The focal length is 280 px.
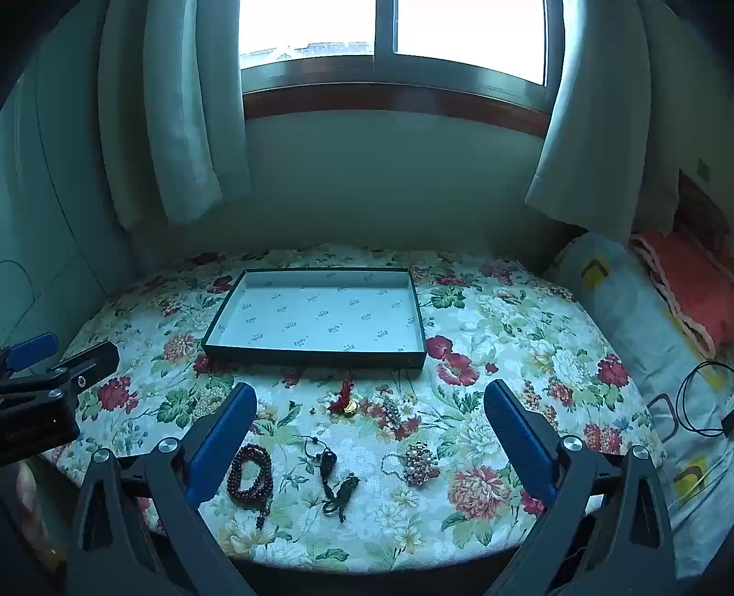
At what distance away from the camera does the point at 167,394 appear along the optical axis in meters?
0.329

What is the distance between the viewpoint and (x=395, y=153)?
0.614 metres

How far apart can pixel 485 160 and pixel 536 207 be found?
0.191 meters

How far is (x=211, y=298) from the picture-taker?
0.513 meters

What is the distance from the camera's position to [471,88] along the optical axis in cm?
56.5

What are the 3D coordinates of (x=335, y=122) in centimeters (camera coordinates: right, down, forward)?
(-8.4, -44.1, 56.3)

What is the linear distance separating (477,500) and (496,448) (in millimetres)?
74

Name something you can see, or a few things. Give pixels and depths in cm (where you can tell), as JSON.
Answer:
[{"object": "black cable", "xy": [702, 399]}, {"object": "box", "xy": [312, 360], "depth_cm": 38.1}, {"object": "pink blanket", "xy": [688, 284]}, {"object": "black cord pendant", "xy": [328, 463]}, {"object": "pearl brooch", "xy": [419, 463], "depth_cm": 27.4}]

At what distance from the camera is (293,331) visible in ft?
1.465

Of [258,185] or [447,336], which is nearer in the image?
[447,336]

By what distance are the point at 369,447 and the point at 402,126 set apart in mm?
662

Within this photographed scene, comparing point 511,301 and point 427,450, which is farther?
point 511,301

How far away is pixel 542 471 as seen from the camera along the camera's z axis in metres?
0.064

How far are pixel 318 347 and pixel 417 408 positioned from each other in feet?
0.568

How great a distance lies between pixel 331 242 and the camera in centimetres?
73.9

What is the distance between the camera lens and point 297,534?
0.211 m

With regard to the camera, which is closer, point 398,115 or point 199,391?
point 199,391

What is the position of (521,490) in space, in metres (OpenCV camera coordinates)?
(0.176, 0.214, 0.240)
